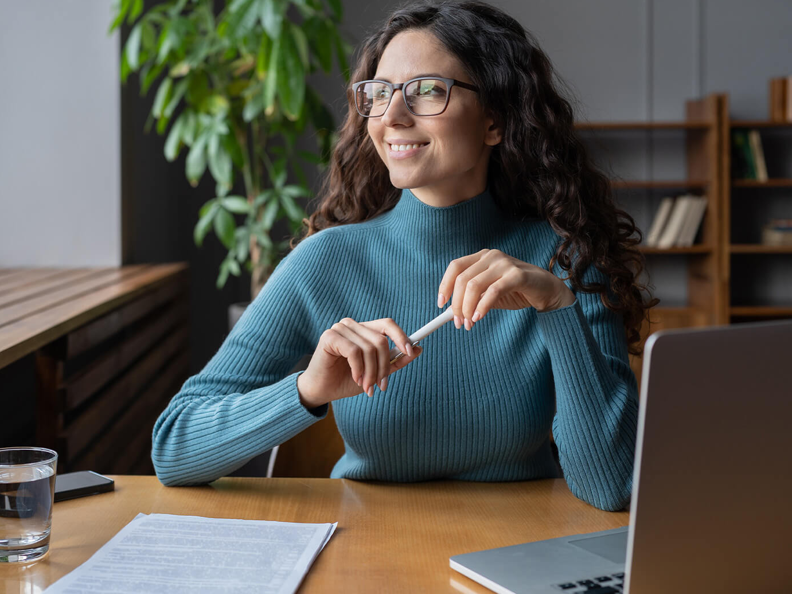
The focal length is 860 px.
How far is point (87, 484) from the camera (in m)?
1.07
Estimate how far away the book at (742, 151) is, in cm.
446.1
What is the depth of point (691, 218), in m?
4.41
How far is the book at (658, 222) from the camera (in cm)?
454.7
